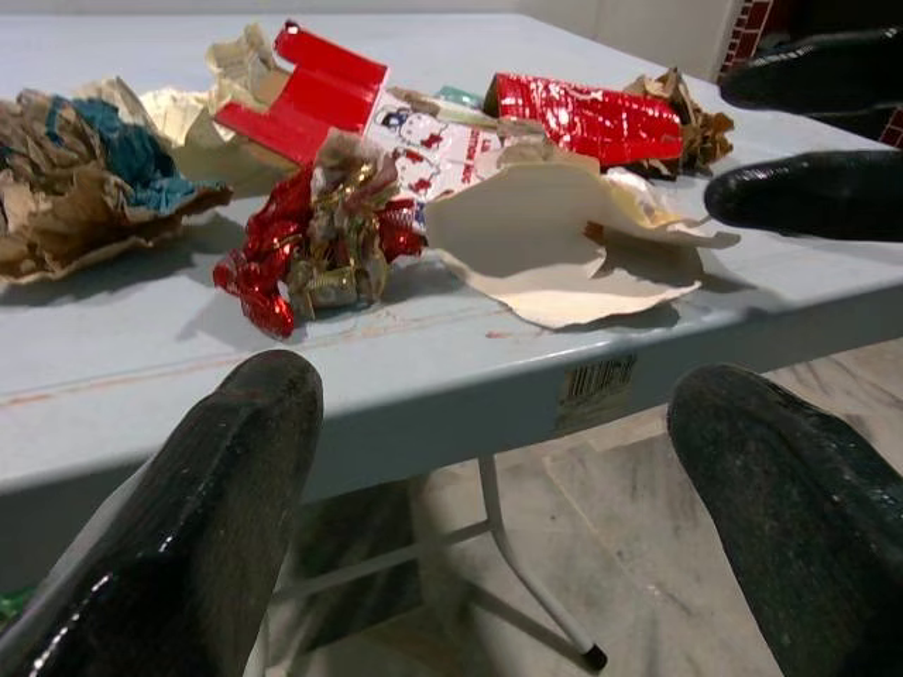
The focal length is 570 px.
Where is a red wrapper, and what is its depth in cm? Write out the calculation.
Location: (618, 127)
Edge pixels: (486, 105), (680, 141)
Span in the image = sqrt((680 - 486)**2 + (141 - 105)**2) = 197 px
Actual span ~ 11.6 cm
Depth = focal length * actual span / span in the image = 570 * 11.6 / 197 = 33.6 cm
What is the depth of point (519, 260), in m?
0.239
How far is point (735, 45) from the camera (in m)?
1.062
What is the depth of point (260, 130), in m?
0.232
